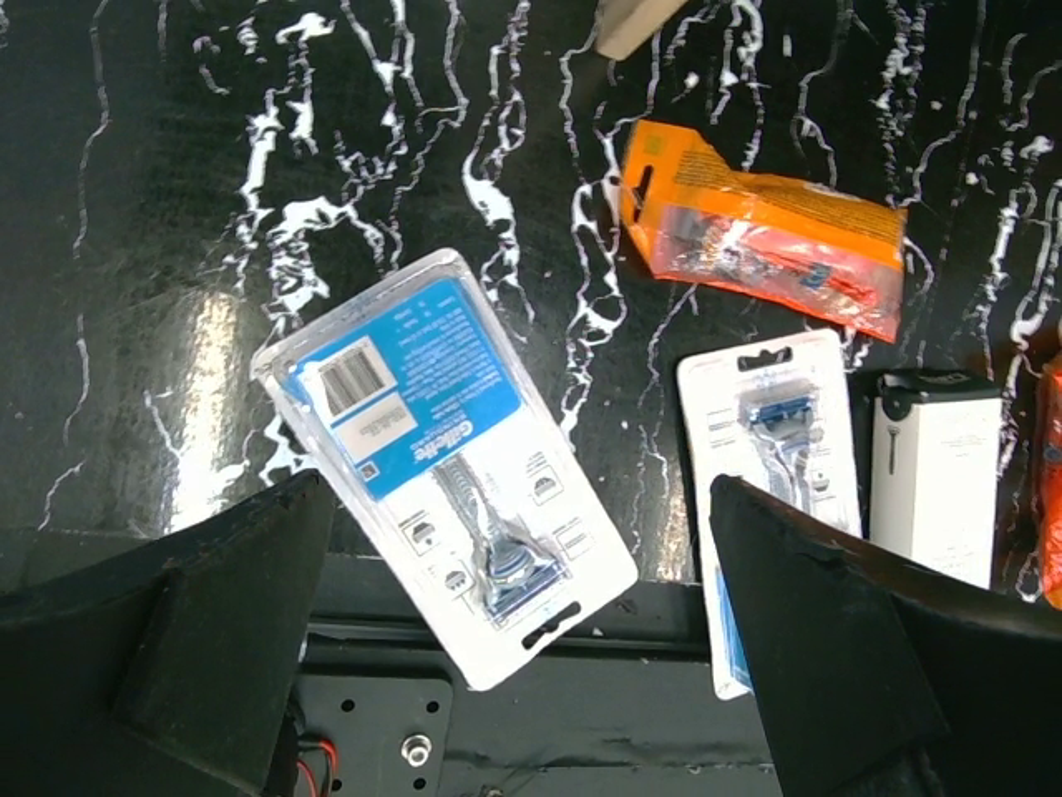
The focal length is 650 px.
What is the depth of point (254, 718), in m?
0.106
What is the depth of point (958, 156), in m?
0.372
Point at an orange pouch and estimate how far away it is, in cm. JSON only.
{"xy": [798, 244], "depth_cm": 31.7}
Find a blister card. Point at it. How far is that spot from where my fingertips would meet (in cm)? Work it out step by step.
Where the fingertips would meet: at (525, 488), depth ≈ 14.9 cm
Blister card: at (404, 389), depth ≈ 28.2 cm
Ahead = object depth − fingertip depth = 28.2 − 14.9 = 13.3 cm
Right of the fingertips ≈ -5.4 cm
Down from the fingertips ≈ -2.6 cm
Distance = √(ahead² + right² + down²) = √(13.3² + (-5.4)² + (-2.6)²) = 14.6 cm
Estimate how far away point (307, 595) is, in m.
0.132
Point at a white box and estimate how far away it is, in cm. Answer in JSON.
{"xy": [935, 415], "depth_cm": 34.4}
